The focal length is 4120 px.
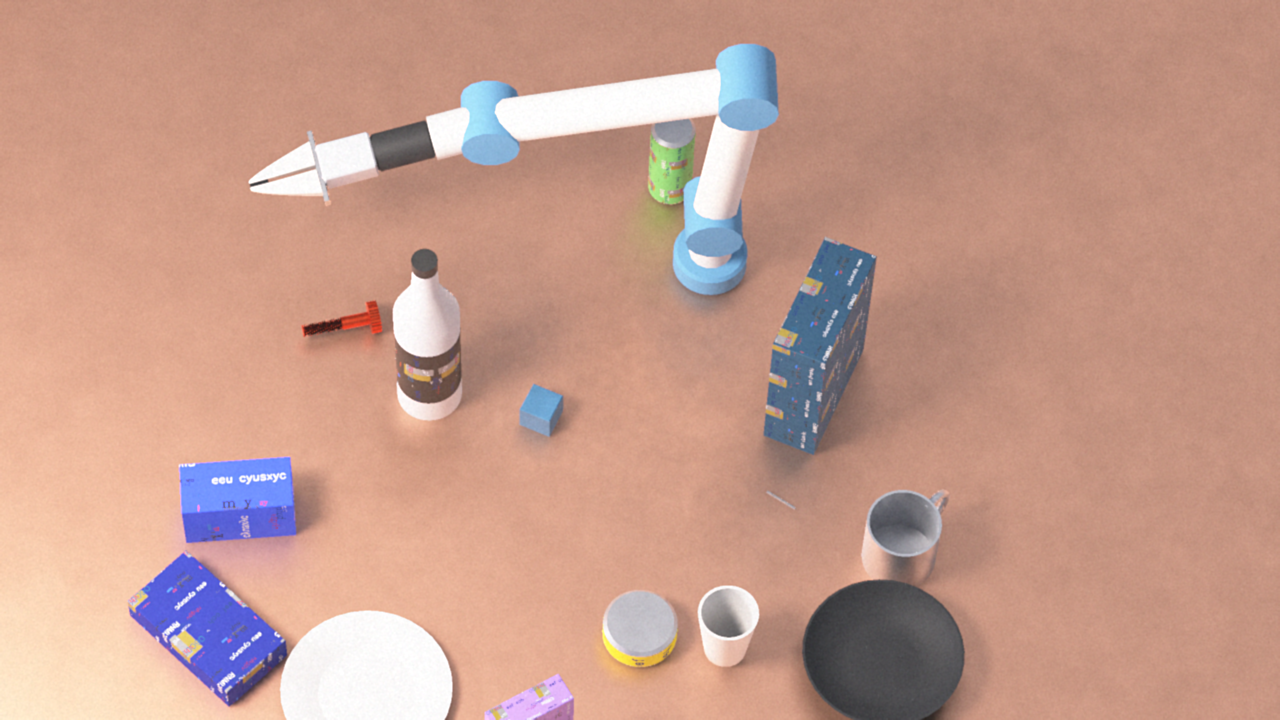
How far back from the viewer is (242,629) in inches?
183.57

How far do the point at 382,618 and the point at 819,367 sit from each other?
0.57 meters

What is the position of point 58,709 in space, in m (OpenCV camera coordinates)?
(-0.657, 0.395, 4.651)

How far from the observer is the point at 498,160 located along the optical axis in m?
4.79

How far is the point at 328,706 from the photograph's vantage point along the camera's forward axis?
4656mm

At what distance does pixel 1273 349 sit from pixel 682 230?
724mm

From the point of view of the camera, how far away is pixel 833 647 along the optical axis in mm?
4705

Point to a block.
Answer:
[541,410]

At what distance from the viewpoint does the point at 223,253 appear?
495.6cm

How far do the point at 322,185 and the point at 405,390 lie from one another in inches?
10.17

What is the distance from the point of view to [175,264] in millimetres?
4947

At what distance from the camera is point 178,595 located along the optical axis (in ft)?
15.36

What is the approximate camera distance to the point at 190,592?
468.4 cm

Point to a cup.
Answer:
(727,624)

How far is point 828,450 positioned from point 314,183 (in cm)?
67.8

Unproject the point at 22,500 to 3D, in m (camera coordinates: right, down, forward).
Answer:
(-0.717, 0.163, 4.782)
